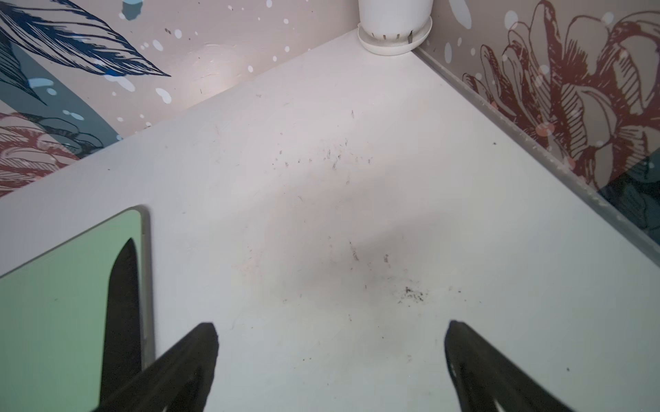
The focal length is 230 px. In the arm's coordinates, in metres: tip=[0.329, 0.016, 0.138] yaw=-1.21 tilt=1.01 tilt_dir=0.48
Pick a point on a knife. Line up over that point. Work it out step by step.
Knife: pixel (121, 306)
Going straight down, the gripper lands at: (355, 345)
Offset right in the image ~ -0.263 m
Offset up in the image ~ 0.033 m
Image right, in the arm's axes = (cos(yaw), sin(yaw)) = (cos(-1.21), sin(-1.21)) = (0.353, -0.936)
Image up, in the arm's axes = (-sin(yaw), cos(yaw)) = (0.936, 0.353)
Move = offset right * image right + offset up * image up = -0.263 * (0.353, -0.936) + 0.033 * (0.936, 0.353) = (-0.062, 0.258) m
Goal = tip + move = (0.329, 0.016) + (-0.062, 0.258) = (0.267, 0.274) m
Distance to move = sqrt((-0.062)**2 + 0.258**2) = 0.265 m
Lined up before moving (within 0.02 m)? 0.265 >= 0.02, so no
